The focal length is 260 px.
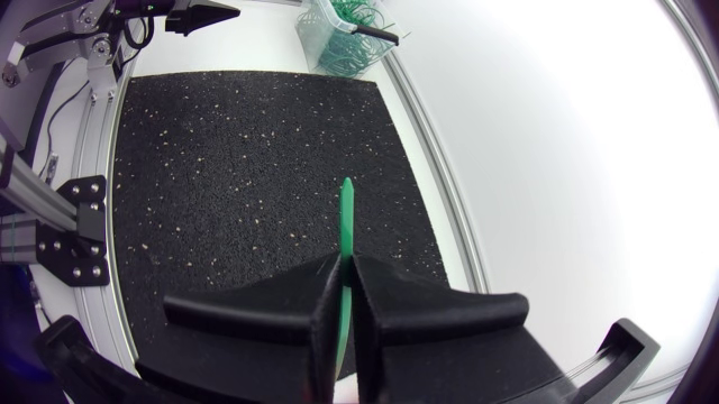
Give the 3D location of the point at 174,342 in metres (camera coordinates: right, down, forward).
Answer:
(-0.029, 0.026, 0.029)

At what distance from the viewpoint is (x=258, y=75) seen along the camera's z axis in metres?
0.466

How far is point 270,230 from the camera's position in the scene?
37.4 centimetres

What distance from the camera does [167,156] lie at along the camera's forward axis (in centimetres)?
33.0

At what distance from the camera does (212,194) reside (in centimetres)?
34.9

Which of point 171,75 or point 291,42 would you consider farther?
point 291,42

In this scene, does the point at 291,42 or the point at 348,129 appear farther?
the point at 291,42

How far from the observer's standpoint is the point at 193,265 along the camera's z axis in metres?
0.300

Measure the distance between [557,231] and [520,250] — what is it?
0.103 metres

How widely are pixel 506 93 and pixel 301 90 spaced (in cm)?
44.7

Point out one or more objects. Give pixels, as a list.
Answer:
- green cable tie (347, 219)

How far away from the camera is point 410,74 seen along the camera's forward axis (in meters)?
0.686

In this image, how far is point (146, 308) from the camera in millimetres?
240

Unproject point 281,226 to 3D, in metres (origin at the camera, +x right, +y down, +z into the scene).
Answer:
(-0.105, 0.057, 0.385)

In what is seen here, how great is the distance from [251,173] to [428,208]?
0.390m

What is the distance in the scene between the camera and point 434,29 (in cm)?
58.1

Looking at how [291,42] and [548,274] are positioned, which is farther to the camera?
[291,42]

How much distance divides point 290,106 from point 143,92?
0.302m
